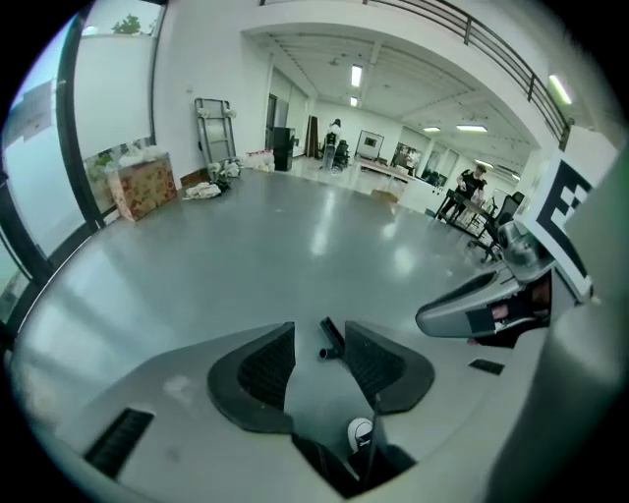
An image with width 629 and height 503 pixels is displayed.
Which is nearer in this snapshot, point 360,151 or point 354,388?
point 354,388

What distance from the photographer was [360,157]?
7.597 feet

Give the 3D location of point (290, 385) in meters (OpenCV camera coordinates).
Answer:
(-0.094, 0.468, 0.414)

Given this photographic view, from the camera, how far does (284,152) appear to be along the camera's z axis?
10.336ft

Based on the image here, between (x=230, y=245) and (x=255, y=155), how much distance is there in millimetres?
2556

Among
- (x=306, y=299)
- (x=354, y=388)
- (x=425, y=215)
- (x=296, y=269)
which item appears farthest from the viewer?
(x=425, y=215)

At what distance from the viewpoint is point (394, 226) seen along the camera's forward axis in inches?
58.63

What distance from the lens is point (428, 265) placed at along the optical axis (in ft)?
3.53

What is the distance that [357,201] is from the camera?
5.980ft

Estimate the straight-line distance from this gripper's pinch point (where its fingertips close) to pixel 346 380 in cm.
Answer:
56.1

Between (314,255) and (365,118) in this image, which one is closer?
(314,255)

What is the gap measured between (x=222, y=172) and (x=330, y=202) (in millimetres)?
1474

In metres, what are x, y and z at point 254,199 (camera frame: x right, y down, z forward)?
(-0.625, -0.523, 1.366)

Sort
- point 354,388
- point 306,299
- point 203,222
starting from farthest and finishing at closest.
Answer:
point 203,222 → point 306,299 → point 354,388

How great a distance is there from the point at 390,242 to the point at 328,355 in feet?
3.49

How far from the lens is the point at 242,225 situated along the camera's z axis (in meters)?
1.02

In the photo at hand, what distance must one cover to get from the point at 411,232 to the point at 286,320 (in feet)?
5.09

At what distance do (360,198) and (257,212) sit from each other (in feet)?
4.55

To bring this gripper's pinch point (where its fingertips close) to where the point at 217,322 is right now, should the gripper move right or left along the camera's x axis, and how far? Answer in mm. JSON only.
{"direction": "left", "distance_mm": 420}

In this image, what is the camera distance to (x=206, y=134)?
1.32 metres

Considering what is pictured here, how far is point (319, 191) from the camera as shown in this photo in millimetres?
1859

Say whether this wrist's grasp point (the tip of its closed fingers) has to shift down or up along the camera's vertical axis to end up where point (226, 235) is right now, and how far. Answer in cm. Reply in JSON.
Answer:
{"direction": "up", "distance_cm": 17.0}

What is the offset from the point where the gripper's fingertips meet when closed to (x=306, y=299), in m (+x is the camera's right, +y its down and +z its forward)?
(-0.060, 0.171, 0.582)

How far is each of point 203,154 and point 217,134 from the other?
0.38 m

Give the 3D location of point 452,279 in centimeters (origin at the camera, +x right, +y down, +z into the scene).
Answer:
(115.8, 23.2, 100.1)

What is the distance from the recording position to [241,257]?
800mm

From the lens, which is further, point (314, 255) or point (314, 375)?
point (314, 255)
